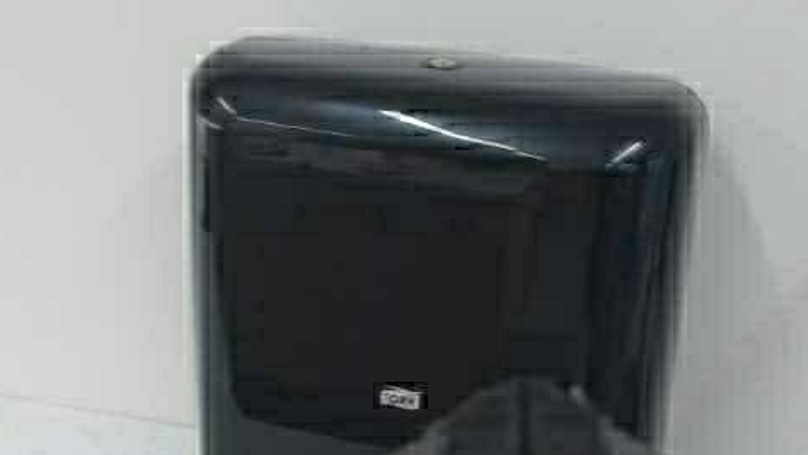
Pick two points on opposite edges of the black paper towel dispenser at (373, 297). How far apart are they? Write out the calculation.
True size ≈ 28.8 cm
Edges: (196, 297), (675, 297)
Size in pixels = 675 - 196 = 479 px
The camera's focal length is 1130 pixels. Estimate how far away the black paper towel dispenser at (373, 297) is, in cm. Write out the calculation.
Depth = focal length × true size / size in pixels = 1130 × 28.8 / 479 = 67.9 cm
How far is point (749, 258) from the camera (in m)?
0.774
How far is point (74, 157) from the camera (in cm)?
82.8
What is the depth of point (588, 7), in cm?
73.1
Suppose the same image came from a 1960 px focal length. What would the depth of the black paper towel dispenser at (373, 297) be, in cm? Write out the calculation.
Depth = focal length × true size / size in pixels = 1960 × 28.8 / 479 = 117.8 cm
